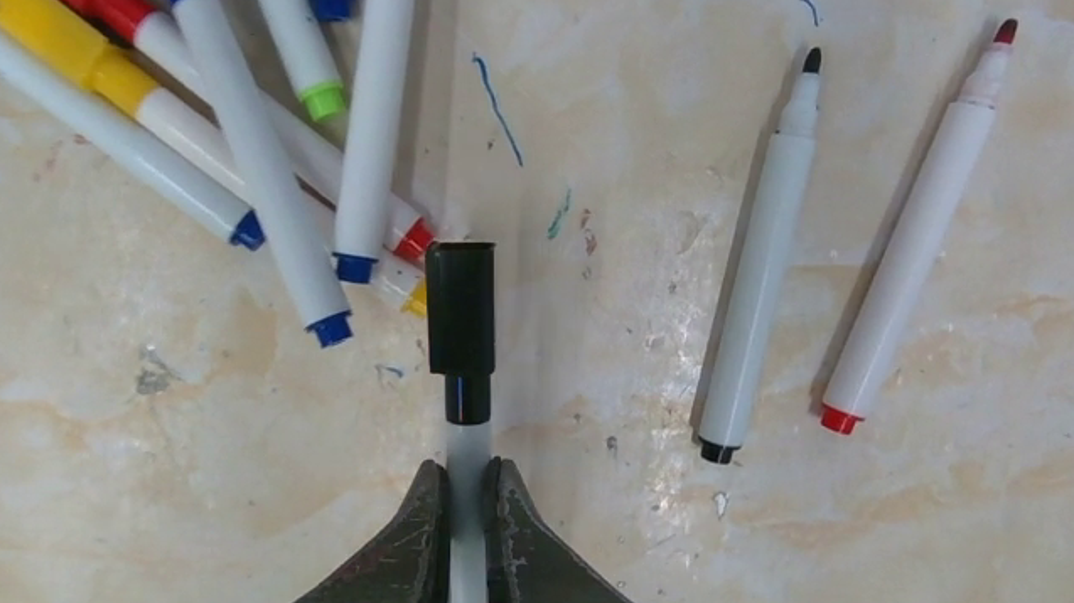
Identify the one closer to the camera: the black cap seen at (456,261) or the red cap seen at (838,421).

The black cap

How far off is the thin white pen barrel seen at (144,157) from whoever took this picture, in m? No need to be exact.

About 0.15 m

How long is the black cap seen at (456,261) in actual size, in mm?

About 33 mm

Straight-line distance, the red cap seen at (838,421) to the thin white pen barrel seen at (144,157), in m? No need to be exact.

About 0.16 m

